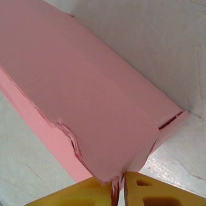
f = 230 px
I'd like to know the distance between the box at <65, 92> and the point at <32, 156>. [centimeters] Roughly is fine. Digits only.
23
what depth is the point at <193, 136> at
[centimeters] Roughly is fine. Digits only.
19
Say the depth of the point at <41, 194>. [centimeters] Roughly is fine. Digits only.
30
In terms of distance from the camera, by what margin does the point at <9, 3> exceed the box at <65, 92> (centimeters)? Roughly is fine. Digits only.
3
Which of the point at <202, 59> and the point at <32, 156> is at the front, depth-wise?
point at <202, 59>
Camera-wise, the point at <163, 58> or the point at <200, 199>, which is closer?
point at <200, 199>
